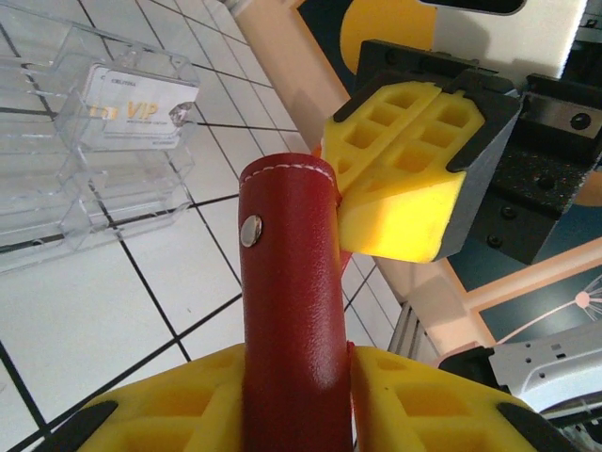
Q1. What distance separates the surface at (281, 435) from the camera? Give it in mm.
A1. About 67 millimetres from the camera.

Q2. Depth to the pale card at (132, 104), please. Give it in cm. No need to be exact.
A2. It's roughly 24 centimetres from the lens.

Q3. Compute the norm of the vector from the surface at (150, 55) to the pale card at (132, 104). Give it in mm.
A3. Straight line: 229 millimetres.

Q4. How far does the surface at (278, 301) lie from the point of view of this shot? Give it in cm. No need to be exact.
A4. 7 centimetres.

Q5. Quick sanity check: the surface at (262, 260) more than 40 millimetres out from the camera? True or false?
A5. true

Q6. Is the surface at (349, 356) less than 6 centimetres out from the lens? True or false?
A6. false

